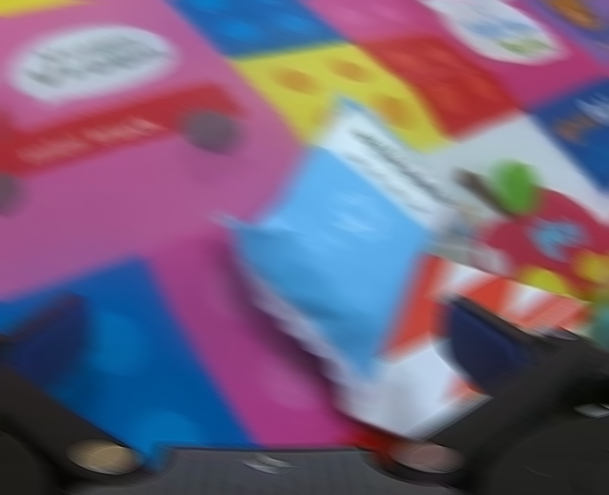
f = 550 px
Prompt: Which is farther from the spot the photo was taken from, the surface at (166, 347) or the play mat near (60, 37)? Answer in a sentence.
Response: Between the surface at (166, 347) and the play mat near (60, 37), the one lying at greater depth is the play mat near (60, 37).

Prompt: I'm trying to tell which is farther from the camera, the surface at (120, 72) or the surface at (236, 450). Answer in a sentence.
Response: Depth comparison of the surface at (120, 72) and the surface at (236, 450): the farther is the surface at (120, 72).

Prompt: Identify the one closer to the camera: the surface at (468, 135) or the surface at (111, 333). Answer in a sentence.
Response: Of the surface at (468, 135) and the surface at (111, 333), the lower depth value goes to the surface at (111, 333).

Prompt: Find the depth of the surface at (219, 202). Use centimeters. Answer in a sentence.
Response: Seen from the camera, the surface at (219, 202) lies at a depth of 22.7 centimeters.

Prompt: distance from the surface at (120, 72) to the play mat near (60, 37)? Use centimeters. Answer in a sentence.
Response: The segment joining the surface at (120, 72) and the play mat near (60, 37) has a length of 5.2 centimeters.

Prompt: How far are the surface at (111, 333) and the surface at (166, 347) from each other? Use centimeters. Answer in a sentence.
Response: The surface at (111, 333) and the surface at (166, 347) sit about 2.0 centimeters from each other.

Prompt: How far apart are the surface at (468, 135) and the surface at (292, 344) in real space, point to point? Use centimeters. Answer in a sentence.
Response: The surface at (292, 344) lies at a distance from the surface at (468, 135) of about 18.5 centimeters.

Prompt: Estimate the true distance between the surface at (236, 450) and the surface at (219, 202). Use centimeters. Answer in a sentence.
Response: From the surface at (236, 450) to the surface at (219, 202) it is 16.9 centimeters.

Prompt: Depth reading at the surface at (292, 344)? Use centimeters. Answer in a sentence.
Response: In camera coordinates, the surface at (292, 344) has a depth of 20.5 centimeters.

